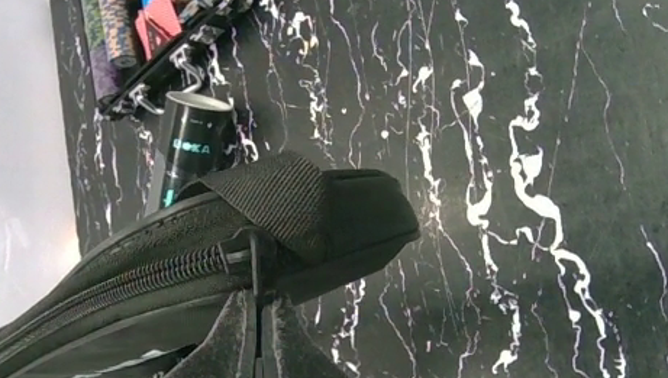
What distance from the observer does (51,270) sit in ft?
3.042

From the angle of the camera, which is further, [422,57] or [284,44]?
[284,44]

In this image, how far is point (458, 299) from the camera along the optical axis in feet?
1.499

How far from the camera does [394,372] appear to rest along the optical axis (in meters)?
0.497

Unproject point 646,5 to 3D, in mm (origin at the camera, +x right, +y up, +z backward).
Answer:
(174, 103, -374)

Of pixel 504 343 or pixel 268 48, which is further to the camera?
pixel 268 48

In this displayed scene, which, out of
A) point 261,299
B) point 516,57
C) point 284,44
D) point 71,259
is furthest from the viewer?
point 71,259

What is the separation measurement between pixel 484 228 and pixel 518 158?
52 mm

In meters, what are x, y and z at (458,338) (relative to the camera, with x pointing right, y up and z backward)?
(0.088, -0.108, -0.457)

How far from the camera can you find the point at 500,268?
435 millimetres

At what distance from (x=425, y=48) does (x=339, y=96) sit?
0.297 ft

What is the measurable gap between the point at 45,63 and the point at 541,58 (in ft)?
2.801

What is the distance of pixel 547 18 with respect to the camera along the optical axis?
41.4 centimetres

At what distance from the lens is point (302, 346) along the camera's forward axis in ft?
0.334

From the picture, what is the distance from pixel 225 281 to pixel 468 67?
1.081 ft

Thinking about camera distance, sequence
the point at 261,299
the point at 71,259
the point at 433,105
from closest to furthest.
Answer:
the point at 261,299 < the point at 433,105 < the point at 71,259

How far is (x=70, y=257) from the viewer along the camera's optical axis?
0.943 metres

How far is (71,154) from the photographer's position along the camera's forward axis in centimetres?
91.6

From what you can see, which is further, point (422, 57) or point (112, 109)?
point (112, 109)

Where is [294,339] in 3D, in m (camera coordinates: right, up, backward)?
(-0.007, -0.026, -0.106)

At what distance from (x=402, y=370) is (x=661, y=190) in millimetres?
228

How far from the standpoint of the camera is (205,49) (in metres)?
0.667

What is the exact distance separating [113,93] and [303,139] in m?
0.305
